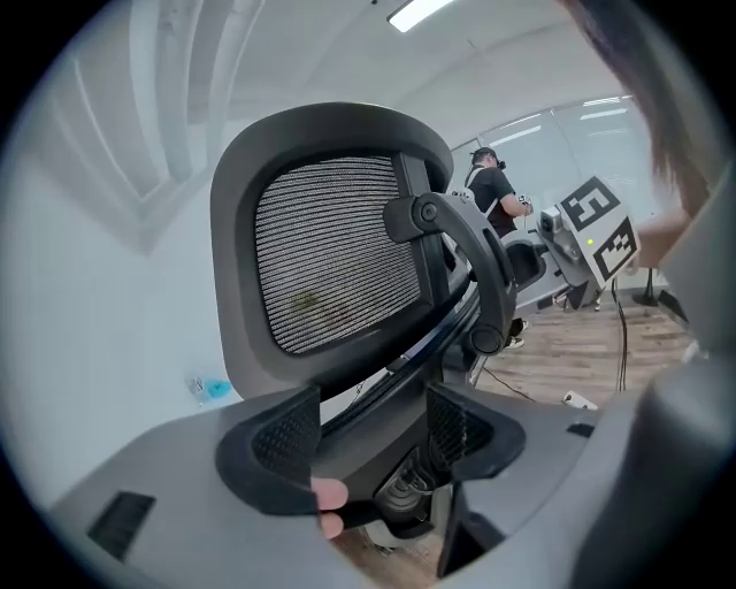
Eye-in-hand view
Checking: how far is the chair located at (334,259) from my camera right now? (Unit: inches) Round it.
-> 4 in
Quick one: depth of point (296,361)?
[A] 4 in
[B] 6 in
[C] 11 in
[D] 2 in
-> [A]
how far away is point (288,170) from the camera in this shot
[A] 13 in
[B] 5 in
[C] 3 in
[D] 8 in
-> [C]
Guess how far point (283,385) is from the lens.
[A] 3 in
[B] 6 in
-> [A]
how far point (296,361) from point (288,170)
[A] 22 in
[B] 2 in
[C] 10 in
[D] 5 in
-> [D]
